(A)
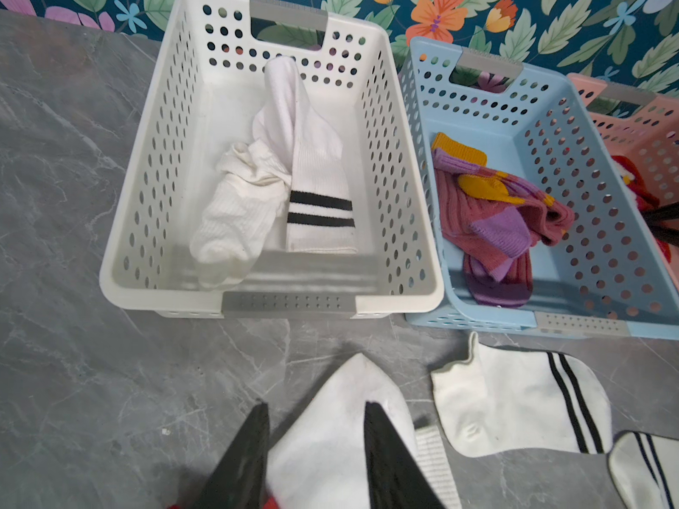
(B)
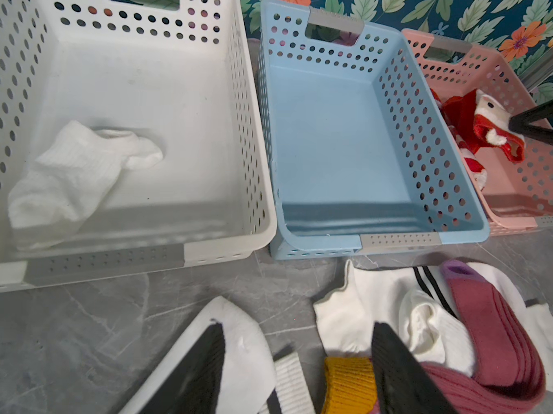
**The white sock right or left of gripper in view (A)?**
right

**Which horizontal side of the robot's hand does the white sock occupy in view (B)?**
left

